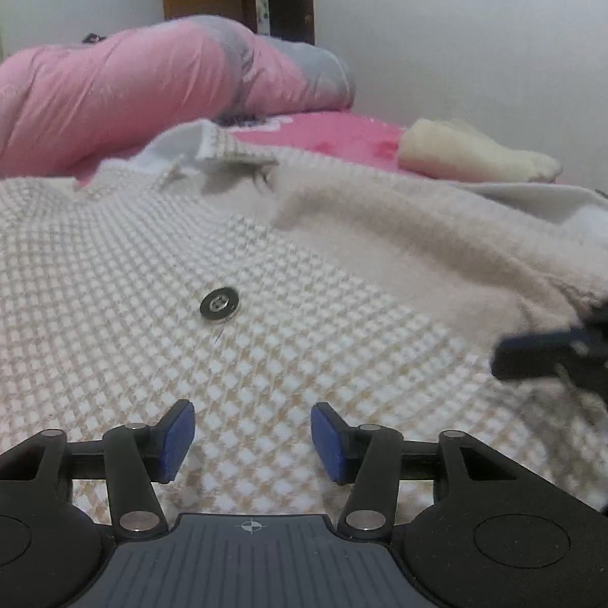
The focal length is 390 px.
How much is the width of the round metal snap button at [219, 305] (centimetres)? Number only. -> 2.7
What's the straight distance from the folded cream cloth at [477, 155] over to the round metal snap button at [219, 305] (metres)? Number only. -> 0.441
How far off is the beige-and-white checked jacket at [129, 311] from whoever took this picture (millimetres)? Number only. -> 266
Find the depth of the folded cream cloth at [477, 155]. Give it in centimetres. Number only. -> 43.8
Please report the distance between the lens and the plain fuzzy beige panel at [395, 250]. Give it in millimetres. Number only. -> 280
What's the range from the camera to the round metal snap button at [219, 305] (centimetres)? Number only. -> 25.1
